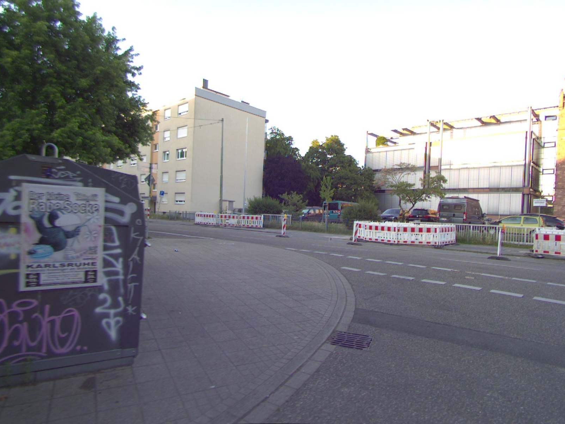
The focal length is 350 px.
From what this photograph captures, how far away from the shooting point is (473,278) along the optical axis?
7575 mm

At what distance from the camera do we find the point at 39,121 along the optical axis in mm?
15227

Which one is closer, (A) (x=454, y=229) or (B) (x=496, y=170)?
(A) (x=454, y=229)

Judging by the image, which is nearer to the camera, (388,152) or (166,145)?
(166,145)

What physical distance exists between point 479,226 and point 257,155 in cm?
3536

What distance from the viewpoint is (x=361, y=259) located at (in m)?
10.1

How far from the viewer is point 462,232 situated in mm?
21489

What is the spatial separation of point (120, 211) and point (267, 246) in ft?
30.7

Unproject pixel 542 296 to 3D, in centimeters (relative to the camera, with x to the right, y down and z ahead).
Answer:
(460, 143, 622)

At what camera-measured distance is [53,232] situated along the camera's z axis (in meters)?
2.84

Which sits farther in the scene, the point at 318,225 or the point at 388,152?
the point at 388,152

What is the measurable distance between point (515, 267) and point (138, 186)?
168 feet

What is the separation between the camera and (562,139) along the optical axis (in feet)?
156

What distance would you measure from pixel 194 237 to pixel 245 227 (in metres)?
13.2

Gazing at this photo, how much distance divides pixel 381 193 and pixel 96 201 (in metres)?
65.2

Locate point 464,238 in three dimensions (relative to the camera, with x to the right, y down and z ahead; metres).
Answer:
(11.00, 1.54, 21.15)

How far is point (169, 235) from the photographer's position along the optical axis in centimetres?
1574

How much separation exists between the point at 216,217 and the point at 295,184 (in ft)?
74.0

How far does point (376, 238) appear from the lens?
20386 mm

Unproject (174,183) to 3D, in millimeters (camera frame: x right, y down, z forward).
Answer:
(-14194, -3652, 45429)

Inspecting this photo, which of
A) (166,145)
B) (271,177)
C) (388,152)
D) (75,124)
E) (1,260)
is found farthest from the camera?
(388,152)

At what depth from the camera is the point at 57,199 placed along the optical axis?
112 inches

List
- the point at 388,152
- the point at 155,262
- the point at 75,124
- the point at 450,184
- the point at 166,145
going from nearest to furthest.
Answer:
the point at 155,262, the point at 75,124, the point at 166,145, the point at 450,184, the point at 388,152
